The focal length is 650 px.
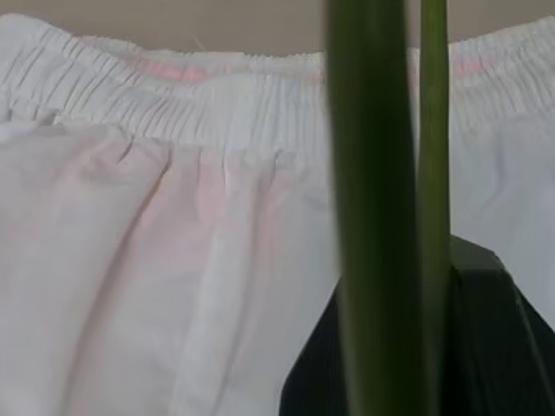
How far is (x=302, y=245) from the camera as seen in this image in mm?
195

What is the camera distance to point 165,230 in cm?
19.9

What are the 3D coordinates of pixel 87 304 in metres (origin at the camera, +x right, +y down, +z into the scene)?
(-0.053, 0.027, 0.189)

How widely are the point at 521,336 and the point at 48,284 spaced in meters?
0.154

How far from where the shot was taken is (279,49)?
238 millimetres

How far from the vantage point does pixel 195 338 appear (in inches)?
7.23

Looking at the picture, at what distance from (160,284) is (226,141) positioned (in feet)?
0.163

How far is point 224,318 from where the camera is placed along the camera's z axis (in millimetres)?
186

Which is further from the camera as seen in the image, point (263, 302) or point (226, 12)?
point (226, 12)

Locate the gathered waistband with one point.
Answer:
(271,101)

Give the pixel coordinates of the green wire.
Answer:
(384, 235)

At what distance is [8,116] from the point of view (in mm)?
214

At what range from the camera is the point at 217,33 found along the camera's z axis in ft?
0.808

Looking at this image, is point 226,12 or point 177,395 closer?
point 177,395

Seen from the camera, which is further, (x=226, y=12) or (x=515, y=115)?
(x=226, y=12)

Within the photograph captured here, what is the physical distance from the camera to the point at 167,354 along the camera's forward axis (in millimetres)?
182

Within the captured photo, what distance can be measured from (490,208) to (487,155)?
1.8 cm

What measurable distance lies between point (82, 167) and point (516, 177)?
13.4cm

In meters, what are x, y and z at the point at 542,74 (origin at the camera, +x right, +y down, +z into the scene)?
(0.085, -0.043, 0.201)
